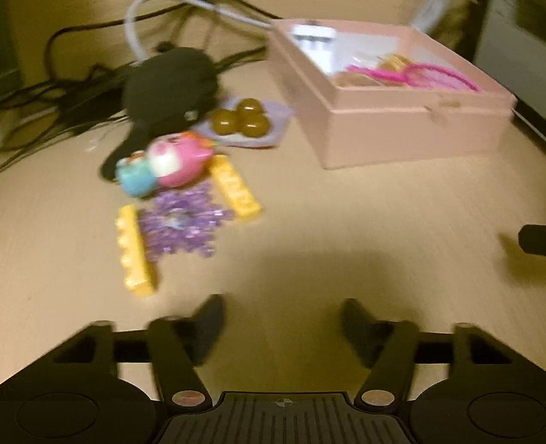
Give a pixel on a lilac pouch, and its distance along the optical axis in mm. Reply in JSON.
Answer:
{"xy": [277, 117], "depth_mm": 286}

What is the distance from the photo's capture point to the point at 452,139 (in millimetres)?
245

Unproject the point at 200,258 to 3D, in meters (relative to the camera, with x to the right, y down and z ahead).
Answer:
(-0.044, 0.022, 0.190)

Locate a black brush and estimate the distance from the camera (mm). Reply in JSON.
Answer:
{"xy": [166, 92], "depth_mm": 238}

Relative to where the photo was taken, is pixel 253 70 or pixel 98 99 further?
pixel 253 70

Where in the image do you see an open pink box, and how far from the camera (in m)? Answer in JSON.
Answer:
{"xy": [410, 133], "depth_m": 0.230}

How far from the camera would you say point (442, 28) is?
0.372m

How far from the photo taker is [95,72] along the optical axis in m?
0.314

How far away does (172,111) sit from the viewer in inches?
9.60

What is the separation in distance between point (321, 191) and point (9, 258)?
0.801 feet

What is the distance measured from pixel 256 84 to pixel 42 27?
27.7 centimetres

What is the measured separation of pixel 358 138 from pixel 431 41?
227 mm

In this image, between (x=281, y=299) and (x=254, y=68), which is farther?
(x=254, y=68)

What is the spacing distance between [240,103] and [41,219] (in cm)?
19.8

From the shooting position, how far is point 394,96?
20.3 centimetres

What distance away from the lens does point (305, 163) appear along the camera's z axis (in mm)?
248

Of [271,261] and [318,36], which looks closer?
[271,261]

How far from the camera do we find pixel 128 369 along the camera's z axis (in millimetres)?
137

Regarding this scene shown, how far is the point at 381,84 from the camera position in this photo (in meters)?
0.278

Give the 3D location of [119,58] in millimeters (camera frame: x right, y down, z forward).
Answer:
(-186, -198, 323)
